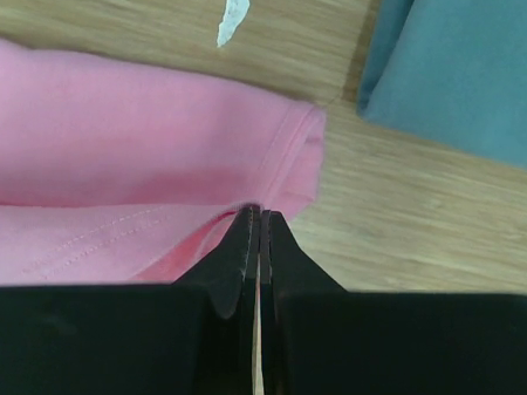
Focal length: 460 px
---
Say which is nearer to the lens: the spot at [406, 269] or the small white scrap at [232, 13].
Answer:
small white scrap at [232, 13]
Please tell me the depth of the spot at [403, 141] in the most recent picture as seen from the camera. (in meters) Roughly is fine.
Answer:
0.22
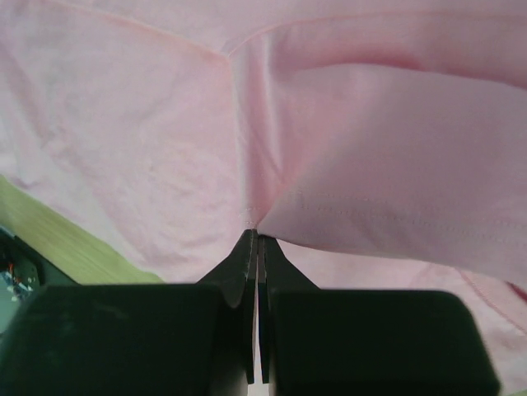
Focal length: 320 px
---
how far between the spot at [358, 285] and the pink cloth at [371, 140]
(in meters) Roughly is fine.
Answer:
0.10
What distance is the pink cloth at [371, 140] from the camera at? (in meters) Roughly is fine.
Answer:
0.18
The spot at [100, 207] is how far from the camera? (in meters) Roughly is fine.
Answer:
0.35
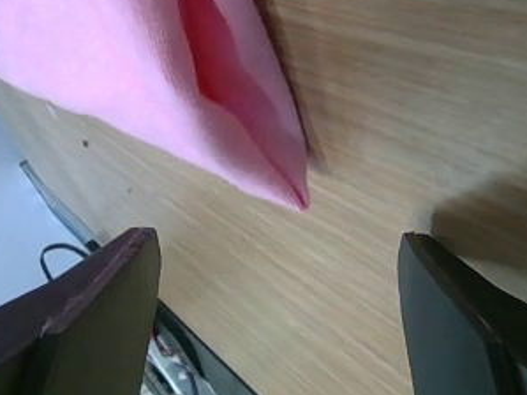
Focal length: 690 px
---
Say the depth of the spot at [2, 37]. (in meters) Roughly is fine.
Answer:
0.22
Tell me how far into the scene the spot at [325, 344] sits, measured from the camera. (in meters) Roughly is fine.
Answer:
0.28
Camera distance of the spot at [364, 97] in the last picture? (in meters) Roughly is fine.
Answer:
0.14
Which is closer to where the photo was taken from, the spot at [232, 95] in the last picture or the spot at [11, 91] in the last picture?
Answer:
spot at [232, 95] in the last picture
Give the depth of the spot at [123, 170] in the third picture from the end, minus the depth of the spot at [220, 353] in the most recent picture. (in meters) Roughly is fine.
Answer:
-0.33
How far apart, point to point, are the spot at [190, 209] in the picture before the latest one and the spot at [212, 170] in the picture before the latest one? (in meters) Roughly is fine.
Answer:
0.05
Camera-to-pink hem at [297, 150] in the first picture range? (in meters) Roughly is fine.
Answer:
0.20
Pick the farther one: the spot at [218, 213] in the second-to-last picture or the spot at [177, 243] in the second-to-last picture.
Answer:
spot at [177, 243] in the second-to-last picture
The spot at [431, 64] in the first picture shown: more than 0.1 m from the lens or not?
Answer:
Yes.
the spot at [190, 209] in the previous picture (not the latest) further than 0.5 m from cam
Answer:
No.
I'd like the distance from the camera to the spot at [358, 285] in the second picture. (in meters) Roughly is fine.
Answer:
0.23
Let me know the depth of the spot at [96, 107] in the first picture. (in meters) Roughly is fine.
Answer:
0.20
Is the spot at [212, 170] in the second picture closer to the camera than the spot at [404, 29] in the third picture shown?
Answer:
No.
